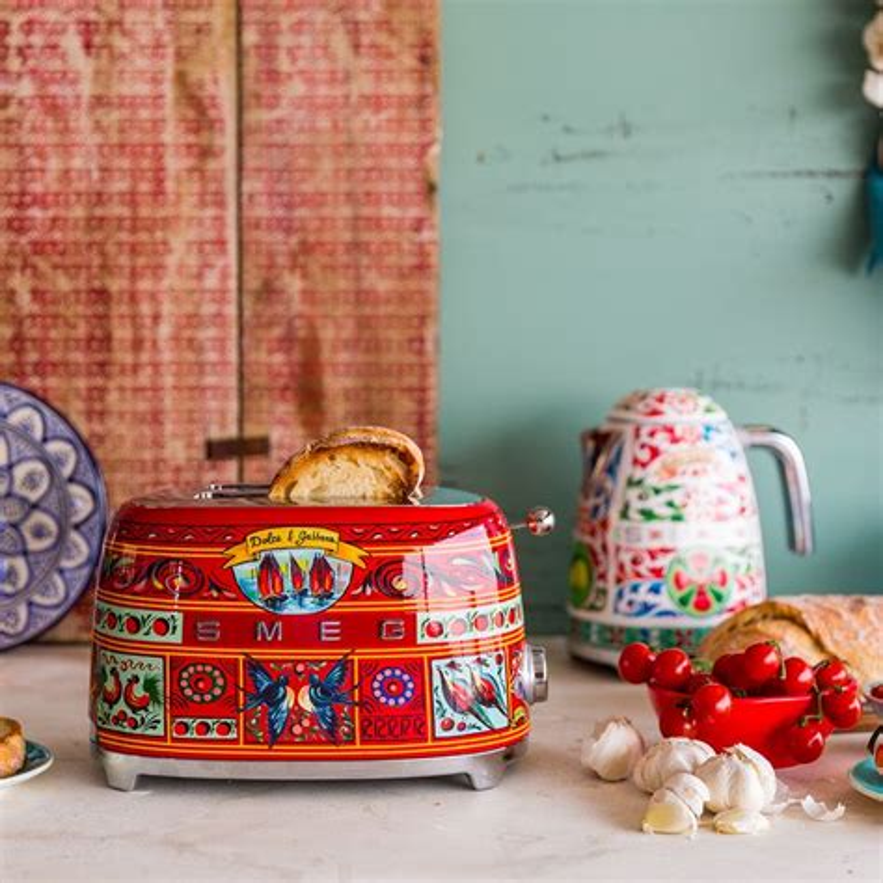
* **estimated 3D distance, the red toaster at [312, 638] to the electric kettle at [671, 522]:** 0.47 m
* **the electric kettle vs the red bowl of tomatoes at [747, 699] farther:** the electric kettle
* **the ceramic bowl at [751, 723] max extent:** 0.13 m
